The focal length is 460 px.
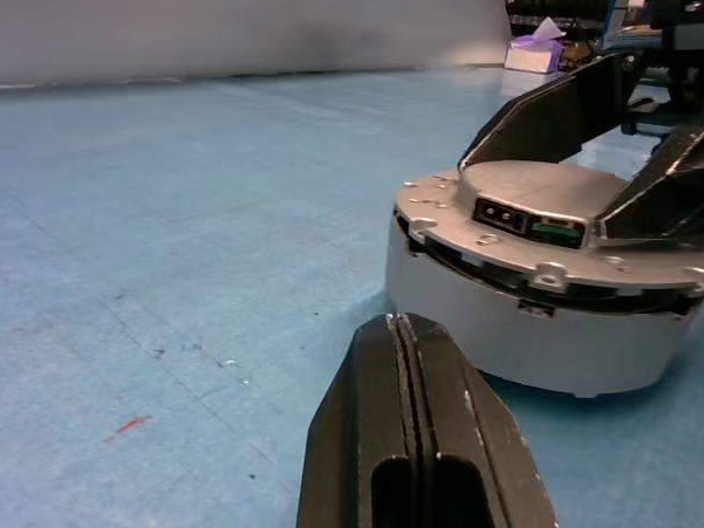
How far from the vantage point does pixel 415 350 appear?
0.256ft

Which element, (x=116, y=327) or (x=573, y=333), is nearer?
(x=573, y=333)

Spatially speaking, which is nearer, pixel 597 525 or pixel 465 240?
pixel 597 525

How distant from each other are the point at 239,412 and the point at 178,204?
0.134 m

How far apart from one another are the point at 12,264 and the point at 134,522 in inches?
4.56

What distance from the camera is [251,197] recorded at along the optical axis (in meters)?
0.233

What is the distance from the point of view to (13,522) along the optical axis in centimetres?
8.9

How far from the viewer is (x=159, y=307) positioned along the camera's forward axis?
14.6cm

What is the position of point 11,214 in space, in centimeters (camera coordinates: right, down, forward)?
(-14.6, -2.1, 19.6)

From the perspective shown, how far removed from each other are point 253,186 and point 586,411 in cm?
18.7

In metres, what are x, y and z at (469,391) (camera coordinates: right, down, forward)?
(0.018, 0.019, 0.070)

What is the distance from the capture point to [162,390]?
119 millimetres

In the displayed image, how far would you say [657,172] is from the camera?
10.9cm

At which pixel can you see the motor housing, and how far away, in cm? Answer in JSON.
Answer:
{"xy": [528, 335], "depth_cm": 11.4}

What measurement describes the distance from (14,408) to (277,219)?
4.91 inches

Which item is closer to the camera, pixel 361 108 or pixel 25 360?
pixel 25 360

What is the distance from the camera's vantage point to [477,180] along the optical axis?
13.4 cm

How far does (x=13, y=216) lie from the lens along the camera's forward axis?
0.640 feet
